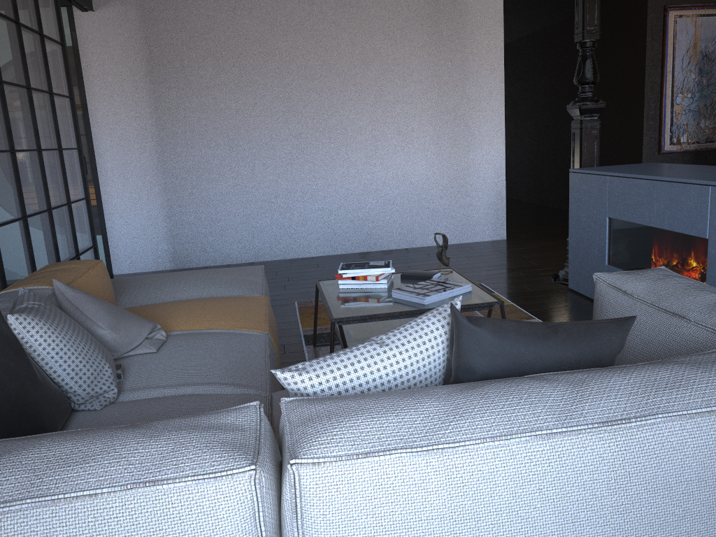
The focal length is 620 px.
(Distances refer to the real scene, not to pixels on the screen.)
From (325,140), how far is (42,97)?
103 inches

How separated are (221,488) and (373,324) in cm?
224

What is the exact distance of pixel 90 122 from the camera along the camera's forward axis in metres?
5.64

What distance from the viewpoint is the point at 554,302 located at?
13.4ft

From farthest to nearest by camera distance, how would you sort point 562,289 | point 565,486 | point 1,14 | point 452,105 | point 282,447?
point 452,105 > point 562,289 > point 1,14 > point 282,447 > point 565,486

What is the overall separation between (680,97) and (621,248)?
362cm

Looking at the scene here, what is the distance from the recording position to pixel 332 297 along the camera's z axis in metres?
2.95

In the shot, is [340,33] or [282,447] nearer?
[282,447]

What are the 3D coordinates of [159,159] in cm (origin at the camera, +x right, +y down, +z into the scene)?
(-185, -106, 580)

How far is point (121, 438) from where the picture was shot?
108 cm

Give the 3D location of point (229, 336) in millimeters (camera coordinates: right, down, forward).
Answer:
(-514, 257, 2485)

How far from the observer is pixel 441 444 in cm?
105

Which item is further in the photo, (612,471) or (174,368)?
(174,368)

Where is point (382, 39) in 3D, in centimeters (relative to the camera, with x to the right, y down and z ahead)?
(23, -221, 588)

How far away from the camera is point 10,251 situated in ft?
10.9

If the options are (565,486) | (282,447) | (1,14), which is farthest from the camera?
(1,14)

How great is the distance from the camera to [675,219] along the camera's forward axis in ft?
10.3

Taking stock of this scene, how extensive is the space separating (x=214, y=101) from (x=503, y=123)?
9.28ft

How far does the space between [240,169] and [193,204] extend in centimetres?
56

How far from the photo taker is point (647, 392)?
1.15 metres

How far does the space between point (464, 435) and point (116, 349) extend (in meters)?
1.53

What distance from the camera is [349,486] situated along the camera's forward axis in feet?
3.32
